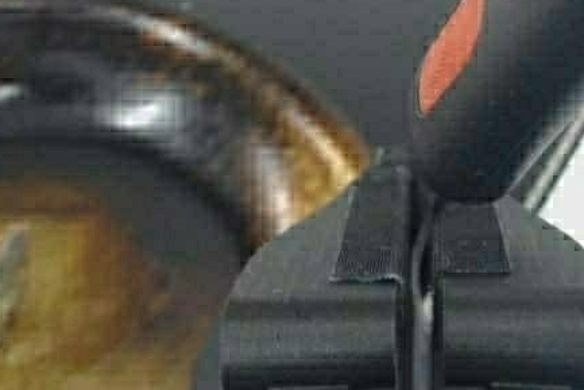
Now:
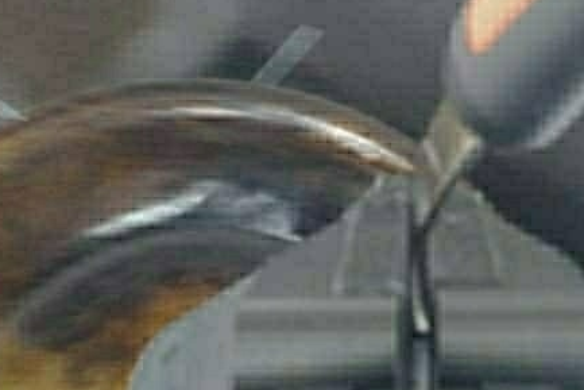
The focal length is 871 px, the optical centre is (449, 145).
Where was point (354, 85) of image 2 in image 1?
[238, 27]
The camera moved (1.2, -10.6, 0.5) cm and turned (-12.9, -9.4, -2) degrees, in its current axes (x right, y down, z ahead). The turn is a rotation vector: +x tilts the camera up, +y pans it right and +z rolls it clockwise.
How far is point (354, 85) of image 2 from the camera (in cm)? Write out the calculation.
Same point in image 1: (238, 27)
Lens distortion: small
Without the rotation = (238, 27) rotated by (12.9, 9.4, 2) degrees = (385, -182)
Parallax in y = -182 − 85 = -267 px
Pixels from centre = -182 − 145 = -327 px
Depth = (focal length × move down − pixels from centre × move ahead) ÷ parallax = (871 × (-10.6) − (-327) × 0.5) ÷ (-267) = (-9232.6 − (-163.5)) ÷ (-267) = -9069.1 ÷ (-267) = 34.0 cm
